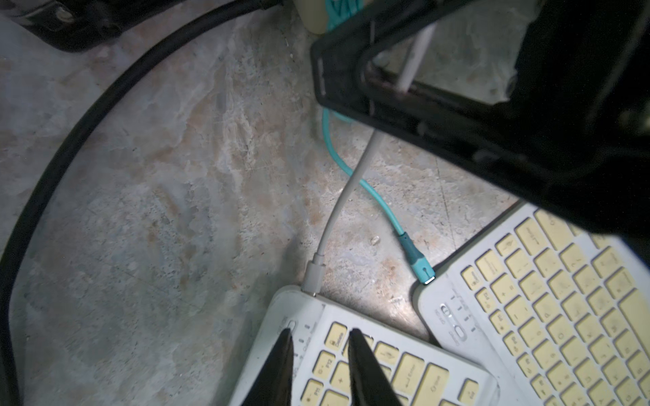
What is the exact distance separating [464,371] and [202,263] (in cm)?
18.1

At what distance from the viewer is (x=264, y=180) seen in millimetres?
144

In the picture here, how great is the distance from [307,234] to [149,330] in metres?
0.109

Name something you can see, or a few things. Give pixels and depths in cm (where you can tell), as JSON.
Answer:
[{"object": "angled yellow keyboard", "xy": [387, 372]}, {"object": "teal plug", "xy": [420, 270], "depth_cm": 14.5}, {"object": "marble tabletop", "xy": [158, 210], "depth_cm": 13.9}, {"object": "white USB plug", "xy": [314, 279], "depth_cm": 14.4}]

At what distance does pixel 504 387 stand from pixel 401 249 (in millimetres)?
110

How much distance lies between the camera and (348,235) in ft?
0.483

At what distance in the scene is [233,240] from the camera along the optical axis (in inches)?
5.58

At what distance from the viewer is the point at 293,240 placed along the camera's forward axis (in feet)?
0.474

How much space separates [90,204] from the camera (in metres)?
0.136

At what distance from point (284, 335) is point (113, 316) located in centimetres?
12.1

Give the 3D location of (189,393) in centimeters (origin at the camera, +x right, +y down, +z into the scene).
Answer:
(-8.0, 10.7, 13.9)

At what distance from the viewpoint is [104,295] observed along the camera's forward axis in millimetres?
136

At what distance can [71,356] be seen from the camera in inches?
5.29

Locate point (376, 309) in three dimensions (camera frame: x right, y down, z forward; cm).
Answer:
(3.7, 6.2, 14.8)

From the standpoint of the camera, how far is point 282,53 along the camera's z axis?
14.5 cm
